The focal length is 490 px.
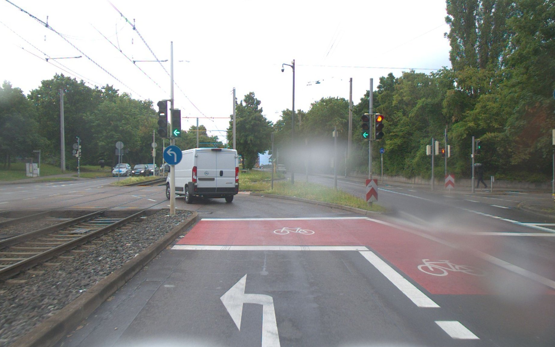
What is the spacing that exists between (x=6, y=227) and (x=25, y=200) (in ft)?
33.3

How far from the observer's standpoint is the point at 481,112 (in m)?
36.0

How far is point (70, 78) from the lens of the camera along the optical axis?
70.2 meters

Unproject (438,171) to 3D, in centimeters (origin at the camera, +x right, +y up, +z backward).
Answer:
(1280, 12, -3879)

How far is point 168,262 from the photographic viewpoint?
25.7 feet

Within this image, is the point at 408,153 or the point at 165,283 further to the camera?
the point at 408,153

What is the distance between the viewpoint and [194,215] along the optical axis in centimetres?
1469

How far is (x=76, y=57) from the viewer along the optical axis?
1892 cm

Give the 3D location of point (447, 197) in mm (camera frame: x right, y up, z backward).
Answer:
(8369, -1146, -24074)

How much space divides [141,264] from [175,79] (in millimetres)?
9148

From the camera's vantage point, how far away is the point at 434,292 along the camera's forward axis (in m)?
6.04

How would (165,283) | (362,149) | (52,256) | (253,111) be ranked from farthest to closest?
1. (253,111)
2. (362,149)
3. (52,256)
4. (165,283)

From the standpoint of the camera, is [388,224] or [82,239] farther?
[388,224]

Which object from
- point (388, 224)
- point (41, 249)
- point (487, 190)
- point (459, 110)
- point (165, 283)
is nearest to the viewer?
point (165, 283)

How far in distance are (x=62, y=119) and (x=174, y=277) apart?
203 ft

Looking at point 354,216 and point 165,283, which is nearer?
point 165,283

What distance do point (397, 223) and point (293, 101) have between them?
19.4m

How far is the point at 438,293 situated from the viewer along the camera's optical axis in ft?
20.2

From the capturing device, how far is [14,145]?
2105 inches

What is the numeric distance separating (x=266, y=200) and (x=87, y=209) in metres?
7.73

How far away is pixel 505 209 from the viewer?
60.5 ft

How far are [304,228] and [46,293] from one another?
7.35 meters

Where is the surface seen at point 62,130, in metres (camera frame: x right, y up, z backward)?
(-30.01, 5.73, -67.84)
